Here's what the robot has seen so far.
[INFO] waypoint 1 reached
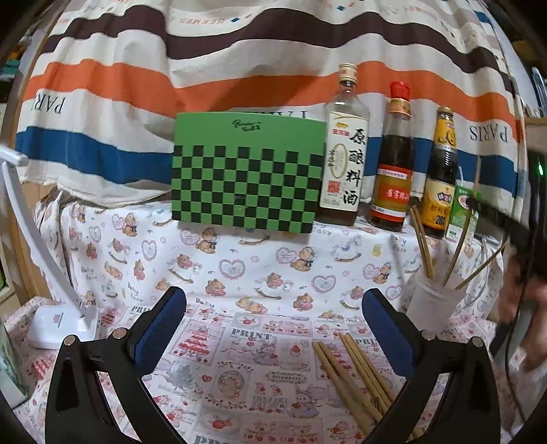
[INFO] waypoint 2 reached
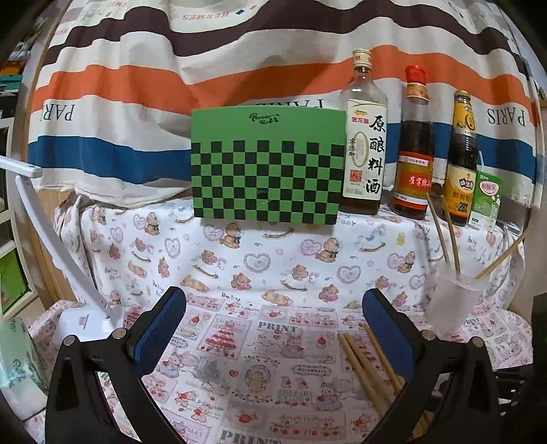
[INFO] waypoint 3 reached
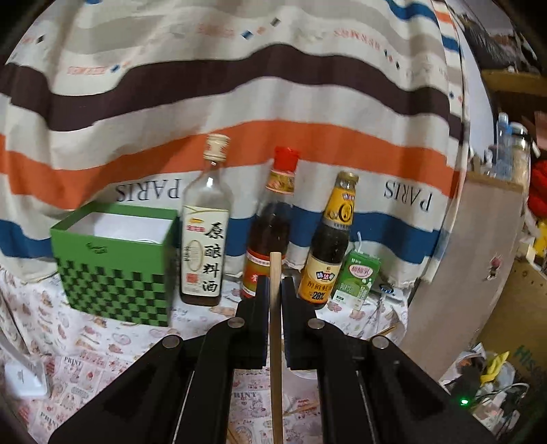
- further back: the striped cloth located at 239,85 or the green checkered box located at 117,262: striped cloth
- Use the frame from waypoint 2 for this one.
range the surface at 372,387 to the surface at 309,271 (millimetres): 181
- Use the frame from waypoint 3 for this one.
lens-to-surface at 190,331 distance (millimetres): 284
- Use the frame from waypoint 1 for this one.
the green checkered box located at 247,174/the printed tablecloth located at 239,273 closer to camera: green checkered box
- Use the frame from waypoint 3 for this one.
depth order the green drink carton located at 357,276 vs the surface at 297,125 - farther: green drink carton located at 357,276
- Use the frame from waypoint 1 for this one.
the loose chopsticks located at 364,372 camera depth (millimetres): 193
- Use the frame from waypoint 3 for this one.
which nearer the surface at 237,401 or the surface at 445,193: surface at 237,401
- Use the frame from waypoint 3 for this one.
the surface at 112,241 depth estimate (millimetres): 186
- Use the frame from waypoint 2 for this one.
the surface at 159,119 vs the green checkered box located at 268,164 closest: green checkered box located at 268,164
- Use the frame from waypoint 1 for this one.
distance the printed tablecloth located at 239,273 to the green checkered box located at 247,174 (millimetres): 136
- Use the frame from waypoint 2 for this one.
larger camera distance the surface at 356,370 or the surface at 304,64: surface at 304,64
